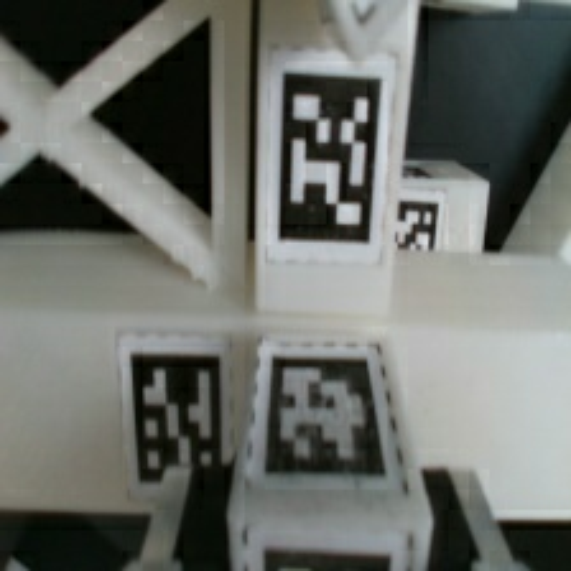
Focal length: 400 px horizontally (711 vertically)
nearer the camera, the spot at pixel <544, 65> or the spot at pixel <335, 406>:
the spot at pixel <335, 406>
range to the spot at pixel <373, 281>:
9.0 cm
the spot at pixel <266, 266> distance from lens:
8.9 cm
farther item, the spot at pixel <340, 164> vs the spot at pixel <39, 536>:
the spot at pixel <39, 536>
the spot at pixel <503, 378> depth estimate:
9.6 cm
distance from the spot at pixel <544, 65> to the spot at pixel <39, 536>:
26.4 cm
